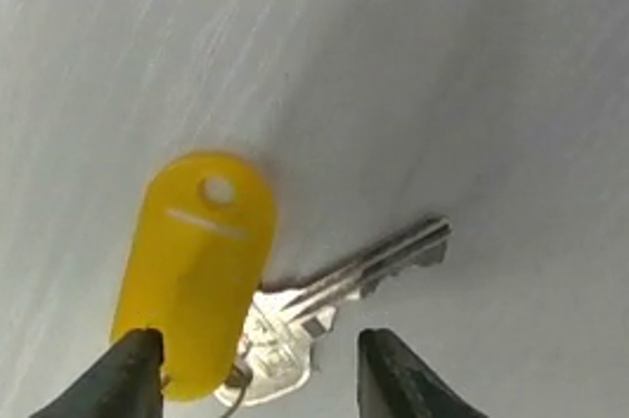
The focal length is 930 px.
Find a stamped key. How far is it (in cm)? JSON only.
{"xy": [289, 319], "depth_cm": 16.1}
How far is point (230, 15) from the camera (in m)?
0.13
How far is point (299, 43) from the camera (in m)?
0.14
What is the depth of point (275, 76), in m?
0.14
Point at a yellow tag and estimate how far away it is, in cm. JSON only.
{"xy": [206, 225], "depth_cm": 15.0}
